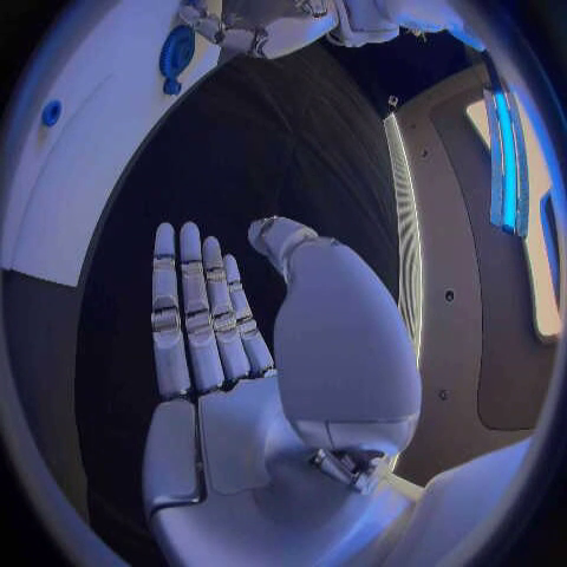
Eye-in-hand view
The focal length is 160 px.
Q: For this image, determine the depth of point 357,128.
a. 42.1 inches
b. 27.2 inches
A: a
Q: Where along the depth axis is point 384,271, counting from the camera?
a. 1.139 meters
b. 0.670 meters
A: a
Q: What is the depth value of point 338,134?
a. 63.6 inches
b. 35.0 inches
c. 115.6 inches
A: b
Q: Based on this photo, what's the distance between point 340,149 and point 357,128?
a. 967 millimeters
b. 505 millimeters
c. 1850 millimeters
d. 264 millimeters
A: b
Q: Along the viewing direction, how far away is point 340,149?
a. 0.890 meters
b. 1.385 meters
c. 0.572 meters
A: a
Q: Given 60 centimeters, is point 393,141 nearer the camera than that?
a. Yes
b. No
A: b
